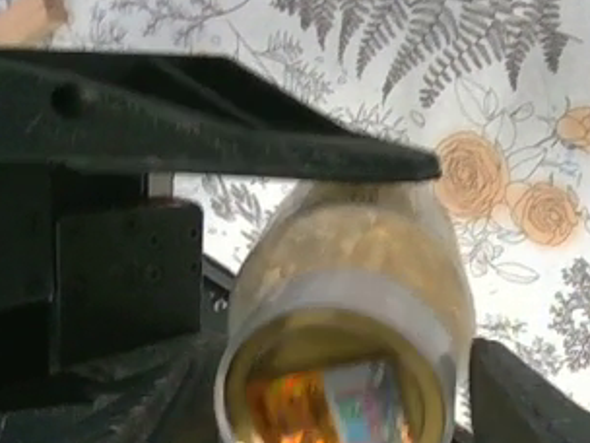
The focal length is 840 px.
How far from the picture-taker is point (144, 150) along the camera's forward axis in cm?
18.2

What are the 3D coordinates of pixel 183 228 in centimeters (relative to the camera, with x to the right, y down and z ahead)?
(-3.1, 0.2, 24.0)

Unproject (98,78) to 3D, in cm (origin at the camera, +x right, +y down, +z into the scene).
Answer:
(-4.6, -3.3, 20.2)

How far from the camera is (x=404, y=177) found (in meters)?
0.188

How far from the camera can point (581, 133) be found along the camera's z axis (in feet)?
1.111

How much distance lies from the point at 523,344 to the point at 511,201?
6.5 centimetres

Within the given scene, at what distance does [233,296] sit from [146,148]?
3.9 centimetres

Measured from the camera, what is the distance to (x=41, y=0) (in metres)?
0.532

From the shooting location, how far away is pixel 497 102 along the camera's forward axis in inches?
14.20

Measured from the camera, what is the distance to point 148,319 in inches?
9.26

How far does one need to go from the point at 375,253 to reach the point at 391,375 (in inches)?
1.03

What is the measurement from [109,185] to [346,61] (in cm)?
20.8

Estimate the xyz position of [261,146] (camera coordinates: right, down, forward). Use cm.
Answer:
(-0.7, -1.6, 18.4)

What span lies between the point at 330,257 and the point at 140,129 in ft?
0.188

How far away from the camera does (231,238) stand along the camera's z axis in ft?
1.570

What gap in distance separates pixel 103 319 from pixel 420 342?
115 millimetres

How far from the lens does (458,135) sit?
1.231 ft

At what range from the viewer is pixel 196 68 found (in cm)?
22.1
